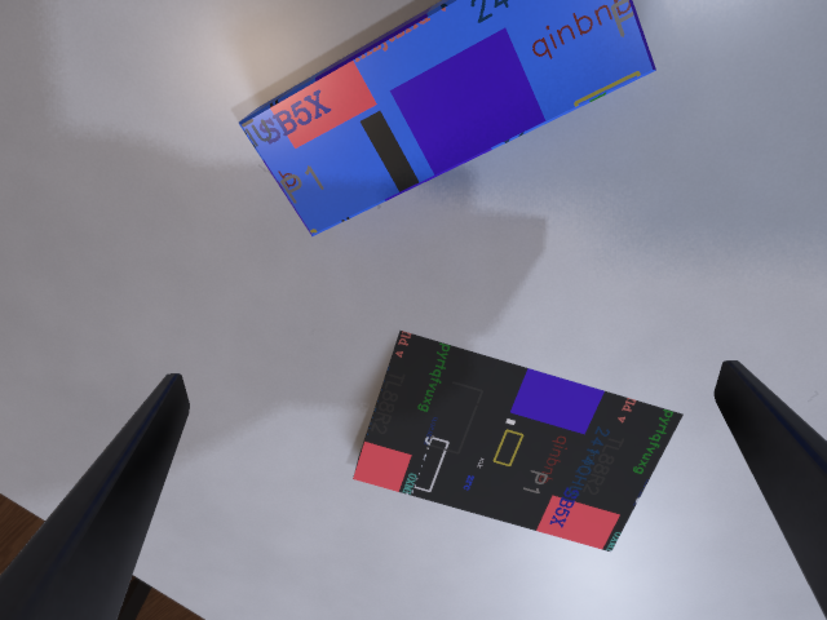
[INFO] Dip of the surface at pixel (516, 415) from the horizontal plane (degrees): 10
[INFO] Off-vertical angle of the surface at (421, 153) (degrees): 90
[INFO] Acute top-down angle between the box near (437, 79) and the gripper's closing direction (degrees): 27
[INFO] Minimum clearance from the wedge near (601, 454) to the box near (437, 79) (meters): 0.05
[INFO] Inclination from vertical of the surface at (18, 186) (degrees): 90
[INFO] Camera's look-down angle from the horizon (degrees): 59
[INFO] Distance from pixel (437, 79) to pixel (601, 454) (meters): 0.14
